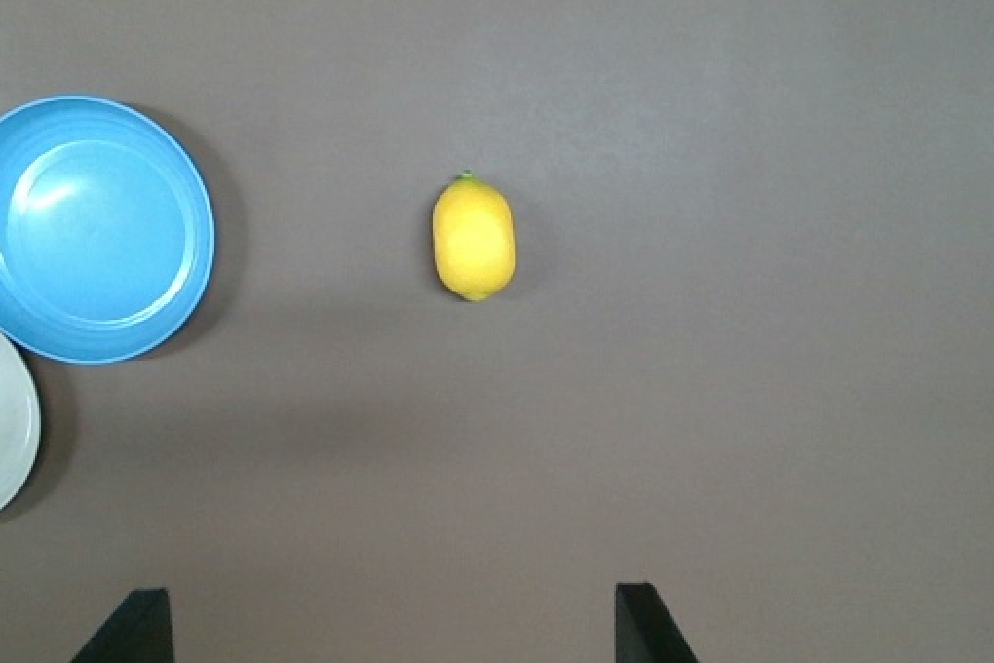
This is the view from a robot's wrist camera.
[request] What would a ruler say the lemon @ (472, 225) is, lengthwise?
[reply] 3.5 inches.
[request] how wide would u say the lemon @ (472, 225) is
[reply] 2.2 inches.
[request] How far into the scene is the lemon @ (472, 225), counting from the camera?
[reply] 20.4 inches.
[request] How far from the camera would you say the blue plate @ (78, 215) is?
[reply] 22.4 inches.
